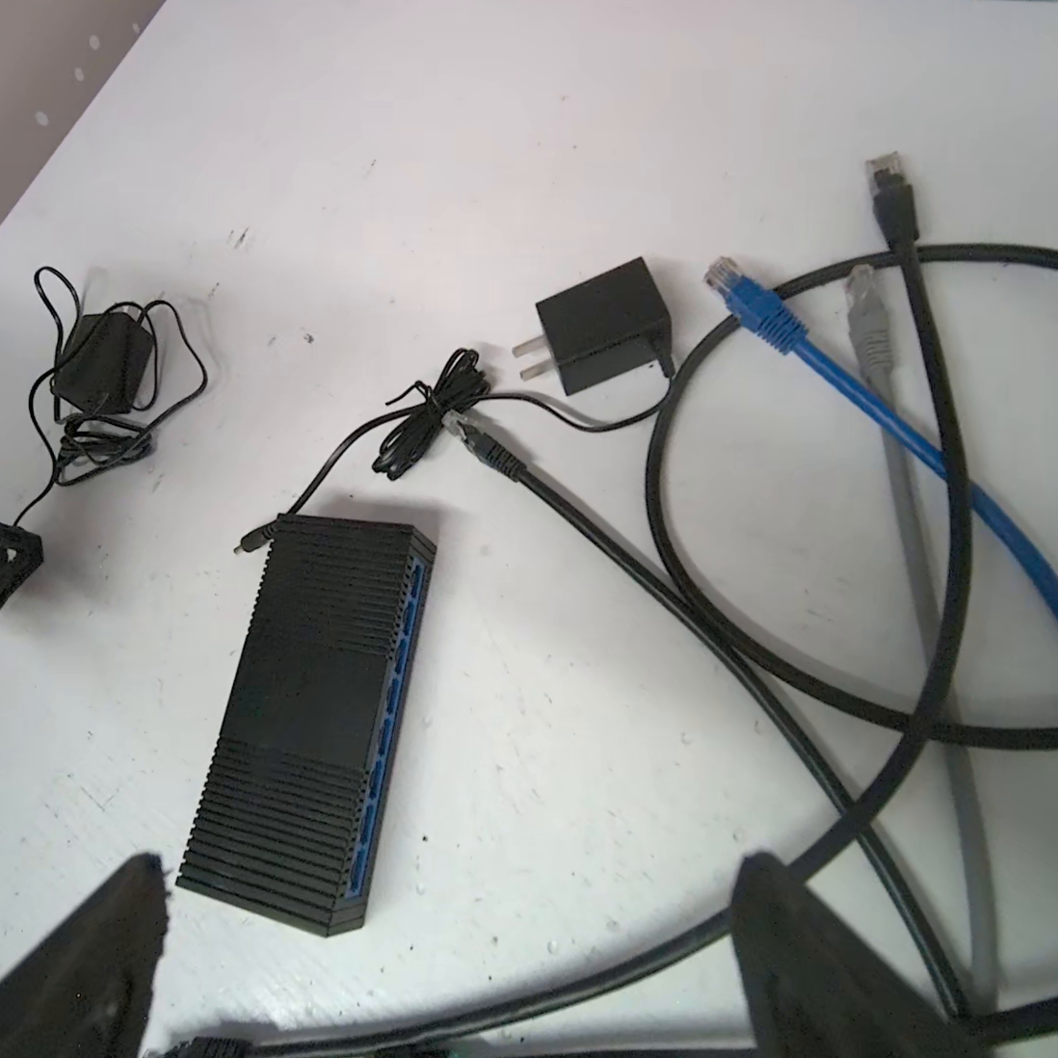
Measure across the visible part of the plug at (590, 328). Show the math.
True size ≈ 5.5 cm
Edges: (533, 338), (669, 315)
Size in pixels = sqrt((669 - 533)^2 + (338 - 315)^2) = 138 px
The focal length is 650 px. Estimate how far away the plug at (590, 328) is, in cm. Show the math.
Distance from the camera = focal length * true size / size in pixels = 650 * 5.5 / 138 = 25.9 cm
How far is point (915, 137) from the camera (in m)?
0.284
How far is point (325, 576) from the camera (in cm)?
26.8
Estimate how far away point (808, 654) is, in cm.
22.7
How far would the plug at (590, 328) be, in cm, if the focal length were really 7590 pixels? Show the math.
Distance from the camera = focal length * true size / size in pixels = 7590 * 5.5 / 138 = 302.5 cm
